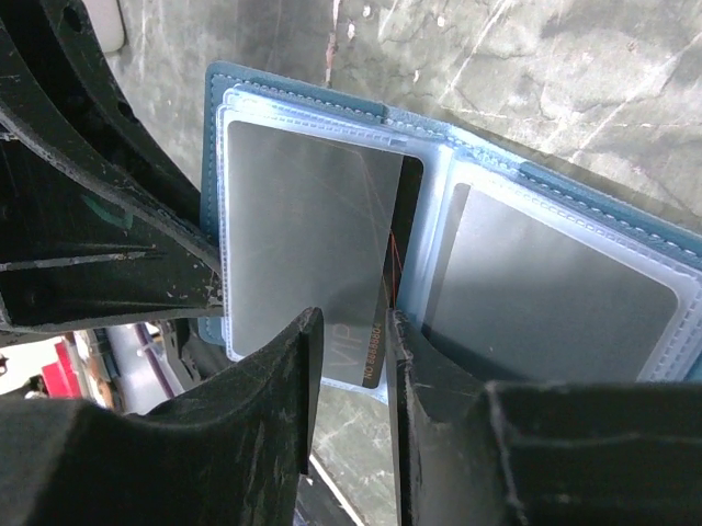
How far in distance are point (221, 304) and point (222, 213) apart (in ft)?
0.111

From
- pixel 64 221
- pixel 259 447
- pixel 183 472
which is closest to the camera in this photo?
pixel 183 472

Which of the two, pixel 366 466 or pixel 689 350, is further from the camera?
pixel 366 466

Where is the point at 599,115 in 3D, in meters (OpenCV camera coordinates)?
(0.049, -0.029, 0.092)

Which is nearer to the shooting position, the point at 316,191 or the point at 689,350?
the point at 689,350

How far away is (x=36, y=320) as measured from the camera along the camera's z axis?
0.157 m

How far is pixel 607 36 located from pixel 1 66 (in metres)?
0.150

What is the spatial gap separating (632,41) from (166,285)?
145 mm

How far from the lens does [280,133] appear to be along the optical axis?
128 mm

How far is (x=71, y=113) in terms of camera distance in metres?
0.159

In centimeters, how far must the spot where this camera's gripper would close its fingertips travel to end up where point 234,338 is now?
4.3

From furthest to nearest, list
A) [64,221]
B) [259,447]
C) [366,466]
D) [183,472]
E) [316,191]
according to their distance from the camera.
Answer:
[366,466], [64,221], [316,191], [259,447], [183,472]

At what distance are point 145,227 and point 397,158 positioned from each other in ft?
0.277

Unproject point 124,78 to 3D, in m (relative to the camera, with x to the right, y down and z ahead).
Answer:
(-0.159, -0.130, 0.339)

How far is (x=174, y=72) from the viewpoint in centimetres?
26.2

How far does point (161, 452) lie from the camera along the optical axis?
0.152ft

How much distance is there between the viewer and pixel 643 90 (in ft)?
0.277

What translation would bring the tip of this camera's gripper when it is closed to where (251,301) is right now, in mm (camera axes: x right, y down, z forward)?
(-33, -5, 5)

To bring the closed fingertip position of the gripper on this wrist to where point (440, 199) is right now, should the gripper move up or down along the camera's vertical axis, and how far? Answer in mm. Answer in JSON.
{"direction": "up", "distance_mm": 34}

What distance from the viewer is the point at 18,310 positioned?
0.153 metres

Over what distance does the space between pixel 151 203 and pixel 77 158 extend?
0.023 meters

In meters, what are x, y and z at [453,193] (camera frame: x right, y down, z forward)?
(0.025, -0.017, 0.114)

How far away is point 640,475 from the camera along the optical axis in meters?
0.030

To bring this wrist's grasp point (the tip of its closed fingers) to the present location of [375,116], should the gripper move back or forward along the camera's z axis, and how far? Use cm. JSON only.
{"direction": "back", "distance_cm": 2.7}

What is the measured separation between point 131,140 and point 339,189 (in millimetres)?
82

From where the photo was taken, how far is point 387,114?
12.2 cm

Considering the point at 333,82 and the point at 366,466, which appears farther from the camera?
the point at 366,466
